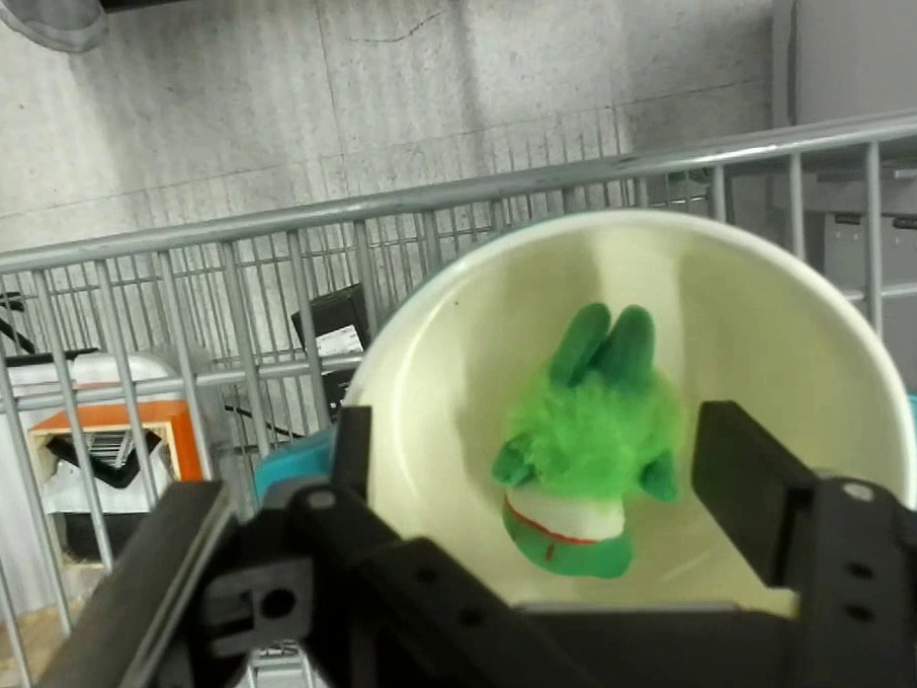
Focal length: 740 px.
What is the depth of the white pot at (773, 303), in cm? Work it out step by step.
Real size ≈ 12.2 cm
Edges: (346, 397), (914, 420)
Apparent size = √((914 - 346)² + (420 - 397)²) = 568 px
Distance = focal length × real size / apparent size = 740 × 12.2 / 568 = 15.9 cm
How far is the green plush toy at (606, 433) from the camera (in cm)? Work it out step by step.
Real size ≈ 6.3 cm
Edges: (526, 558), (654, 360)
Apparent size = √((654 - 526)² + (558 - 360)²) = 236 px
Distance = focal length × real size / apparent size = 740 × 6.3 / 236 = 19.8 cm
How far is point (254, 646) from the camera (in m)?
0.115
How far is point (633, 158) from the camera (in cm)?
20.7
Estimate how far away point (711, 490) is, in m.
0.170
